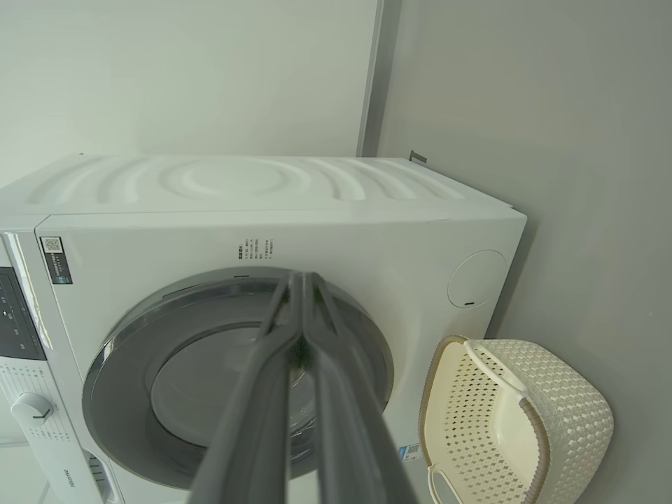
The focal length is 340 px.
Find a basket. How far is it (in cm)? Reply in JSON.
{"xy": [515, 425], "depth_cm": 52.5}
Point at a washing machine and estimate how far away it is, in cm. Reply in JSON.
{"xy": [120, 260], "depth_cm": 41.5}
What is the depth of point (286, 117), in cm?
90.6
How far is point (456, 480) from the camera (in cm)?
56.6
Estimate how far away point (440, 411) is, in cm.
57.8
